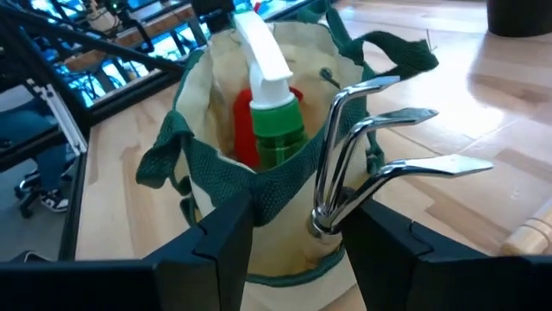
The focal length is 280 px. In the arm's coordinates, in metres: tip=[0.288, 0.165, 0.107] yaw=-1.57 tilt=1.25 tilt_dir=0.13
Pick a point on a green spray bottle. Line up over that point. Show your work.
Green spray bottle: at (276, 122)
Spot straight below the gripper: (301, 200)
Offset right in the picture ~ -0.008 m
Offset up in the picture ~ 0.051 m
Picture right, in the arm's axes = (cos(yaw), sin(yaw)) = (cos(-1.57), sin(-1.57)) = (0.001, -1.000)
Picture up, in the arm's axes = (-sin(yaw), cos(yaw)) = (1.000, 0.001)
Move = offset right * picture right + offset up * picture up = -0.008 * (0.001, -1.000) + 0.051 * (1.000, 0.001) = (0.051, 0.008) m
Goal = tip + move = (0.288, 0.165) + (0.051, 0.008) = (0.339, 0.173) m
Distance to move = sqrt(0.051**2 + 0.008**2) = 0.052 m
Lined up before the move (within 0.02 m)? 0.052 >= 0.02, so no
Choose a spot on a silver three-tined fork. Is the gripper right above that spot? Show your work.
Silver three-tined fork: at (390, 169)
Spot straight below the gripper: (301, 200)
Offset right in the picture ~ 0.032 m
Offset up in the picture ~ -0.009 m (as if seen from straight overhead; perspective puts the point's pixel above the landing spot)
Picture right, in the arm's axes = (cos(yaw), sin(yaw)) = (cos(-1.57), sin(-1.57)) = (0.001, -1.000)
Picture up, in the arm's axes = (-sin(yaw), cos(yaw)) = (1.000, 0.001)
Move = offset right * picture right + offset up * picture up = 0.032 * (0.001, -1.000) + (-0.009) * (1.000, 0.001) = (-0.009, -0.032) m
Goal = tip + move = (0.288, 0.165) + (-0.009, -0.032) = (0.279, 0.133) m
Distance to move = sqrt((-0.009)**2 + (-0.032)**2) = 0.033 m
Lined up (within 0.02 m)? 0.033 >= 0.02, so no
